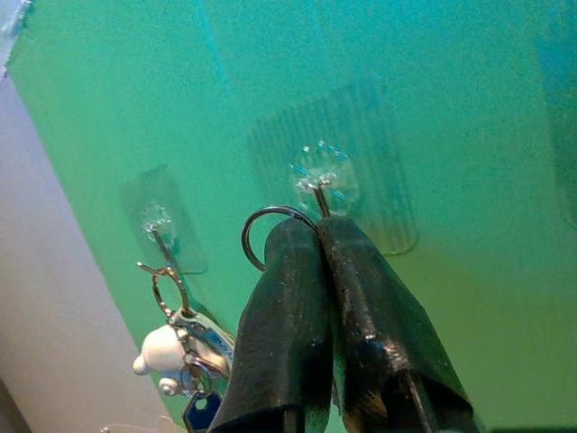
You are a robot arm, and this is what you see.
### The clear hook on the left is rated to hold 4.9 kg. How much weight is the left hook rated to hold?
The left hook is rated to hold 4.9 kg.

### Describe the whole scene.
Clear adhesive hooks are stuck to a green surface, with a pale area along the left side. A bunch of keys with a small white charm hangs from the left hook. Two dark gripper fingers reach up to the middle hook, where there is a metal ring.

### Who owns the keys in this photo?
The photo doesn't show who owns the keys.

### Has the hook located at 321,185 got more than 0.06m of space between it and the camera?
yes

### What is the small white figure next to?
The small white figure is next to a key with a dark blue head.

